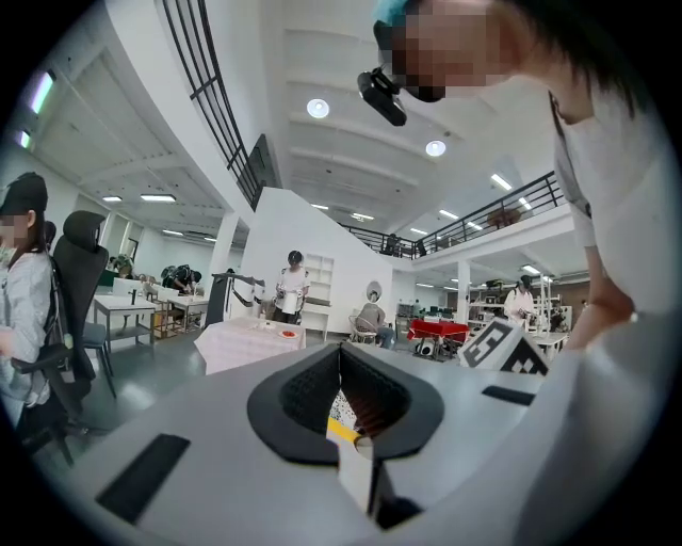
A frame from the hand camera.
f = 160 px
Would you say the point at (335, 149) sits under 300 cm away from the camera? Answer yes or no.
No.
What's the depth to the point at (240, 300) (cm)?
Approximately 227.1 cm.
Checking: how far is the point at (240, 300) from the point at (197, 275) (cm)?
Approximately 200.0 cm.
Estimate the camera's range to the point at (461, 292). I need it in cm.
Approximately 354.1 cm.
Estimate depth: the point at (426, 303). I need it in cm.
Approximately 675.8 cm.
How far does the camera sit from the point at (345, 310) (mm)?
Approximately 3784 mm.
